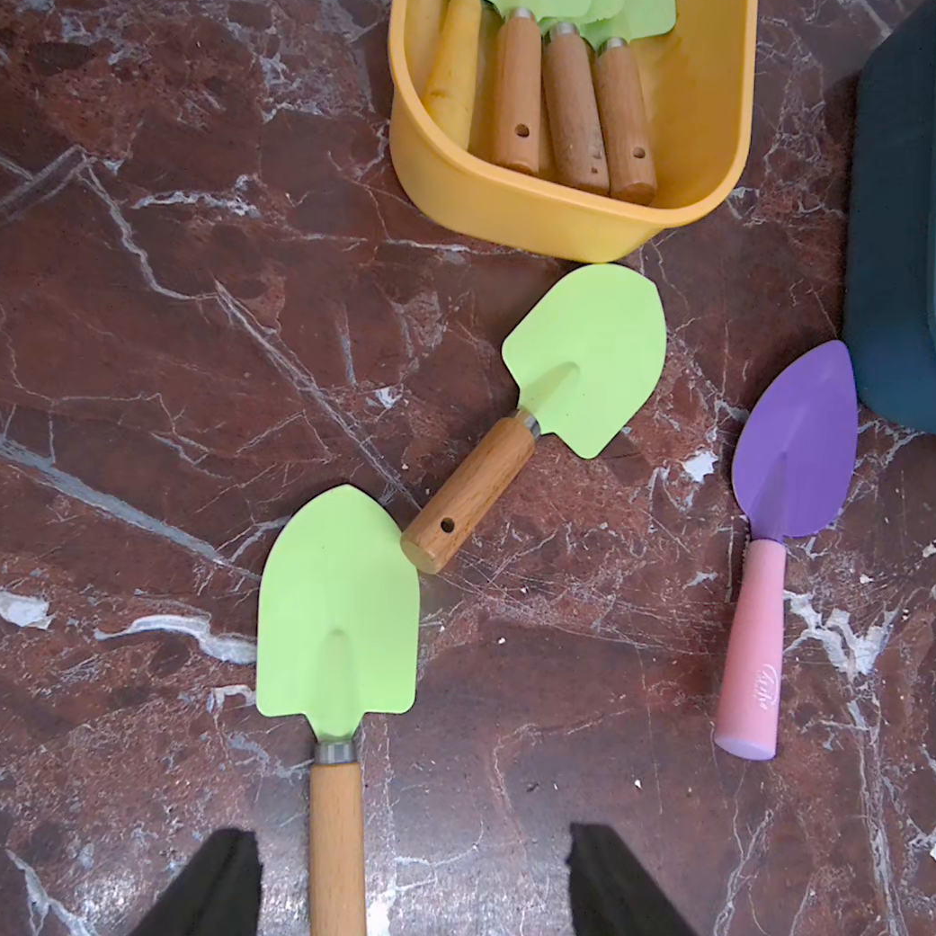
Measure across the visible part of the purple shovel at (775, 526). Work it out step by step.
True span ≈ 21.1 cm
Endpoints: (715, 742), (827, 342)
Span in the image = √((827 - 715)² + (742 - 342)²) = 415 px
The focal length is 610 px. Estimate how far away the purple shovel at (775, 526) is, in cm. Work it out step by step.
Distance from the camera = focal length · true span / span in the image = 610 · 21.1 / 415 = 31.0 cm
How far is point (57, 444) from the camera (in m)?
0.259
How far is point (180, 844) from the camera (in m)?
0.257
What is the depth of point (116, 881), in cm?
25.0
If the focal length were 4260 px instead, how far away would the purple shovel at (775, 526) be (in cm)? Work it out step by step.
Distance from the camera = focal length · true span / span in the image = 4260 · 21.1 / 415 = 216.6 cm
